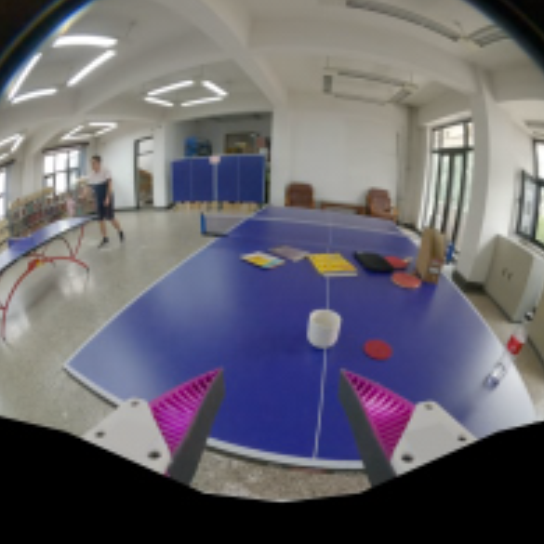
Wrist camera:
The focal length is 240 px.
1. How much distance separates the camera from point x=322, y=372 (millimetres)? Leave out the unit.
598
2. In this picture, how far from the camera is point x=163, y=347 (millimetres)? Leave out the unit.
667
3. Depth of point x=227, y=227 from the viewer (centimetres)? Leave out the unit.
192.6
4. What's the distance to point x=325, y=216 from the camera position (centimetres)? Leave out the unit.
261.5
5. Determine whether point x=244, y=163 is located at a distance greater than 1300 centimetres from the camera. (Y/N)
N
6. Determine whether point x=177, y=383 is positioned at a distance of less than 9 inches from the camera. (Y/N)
N
